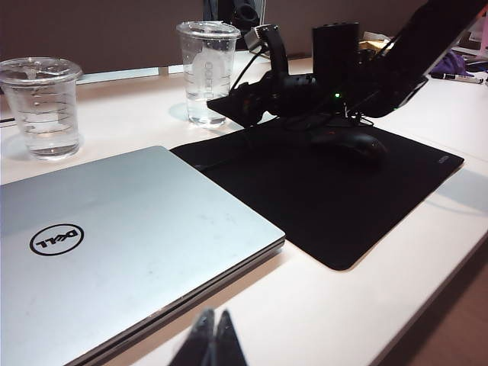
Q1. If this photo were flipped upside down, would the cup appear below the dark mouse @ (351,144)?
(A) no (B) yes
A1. (B)

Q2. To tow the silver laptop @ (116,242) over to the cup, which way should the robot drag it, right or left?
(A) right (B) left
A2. (B)

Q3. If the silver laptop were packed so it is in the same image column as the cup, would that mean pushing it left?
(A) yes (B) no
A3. (A)

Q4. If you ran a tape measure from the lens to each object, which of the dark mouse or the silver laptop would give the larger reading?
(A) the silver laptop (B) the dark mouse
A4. (B)

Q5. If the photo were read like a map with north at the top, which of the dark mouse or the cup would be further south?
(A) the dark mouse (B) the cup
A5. (A)

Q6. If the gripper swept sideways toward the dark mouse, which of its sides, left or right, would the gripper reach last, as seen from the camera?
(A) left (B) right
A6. (B)

